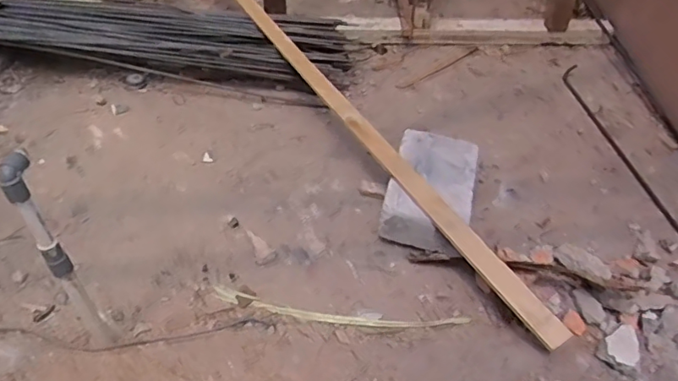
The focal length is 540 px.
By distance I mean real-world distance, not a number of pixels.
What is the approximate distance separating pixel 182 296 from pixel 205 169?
0.399 meters

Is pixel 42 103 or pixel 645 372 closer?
pixel 645 372

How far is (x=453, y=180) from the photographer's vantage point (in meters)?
1.257

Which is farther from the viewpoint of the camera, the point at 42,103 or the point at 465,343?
the point at 42,103

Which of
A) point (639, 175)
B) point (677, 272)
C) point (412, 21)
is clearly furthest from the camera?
point (412, 21)

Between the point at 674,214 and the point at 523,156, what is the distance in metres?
0.394

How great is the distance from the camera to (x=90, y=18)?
1.722m

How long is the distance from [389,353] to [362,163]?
0.573 meters

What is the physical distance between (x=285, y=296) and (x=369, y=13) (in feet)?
4.098

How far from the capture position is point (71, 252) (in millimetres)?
1259

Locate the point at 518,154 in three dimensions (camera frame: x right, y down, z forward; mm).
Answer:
(503, -102, 1484)

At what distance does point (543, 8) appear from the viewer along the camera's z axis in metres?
2.055

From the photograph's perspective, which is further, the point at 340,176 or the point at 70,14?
the point at 70,14

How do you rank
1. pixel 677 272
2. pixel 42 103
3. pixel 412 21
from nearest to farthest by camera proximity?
pixel 677 272 → pixel 42 103 → pixel 412 21

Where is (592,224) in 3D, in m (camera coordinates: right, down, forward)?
(0.617, 0.082, 1.287)

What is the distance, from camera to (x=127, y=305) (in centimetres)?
115.3

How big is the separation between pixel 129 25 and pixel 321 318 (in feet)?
3.898

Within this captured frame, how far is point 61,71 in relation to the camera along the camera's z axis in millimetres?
1704

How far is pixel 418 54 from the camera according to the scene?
1.846 meters

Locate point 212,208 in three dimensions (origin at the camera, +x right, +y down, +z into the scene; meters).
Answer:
(-0.315, 0.045, 1.351)

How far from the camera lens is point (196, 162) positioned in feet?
4.806

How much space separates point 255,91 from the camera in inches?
65.38

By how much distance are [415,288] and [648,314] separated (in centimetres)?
47.1
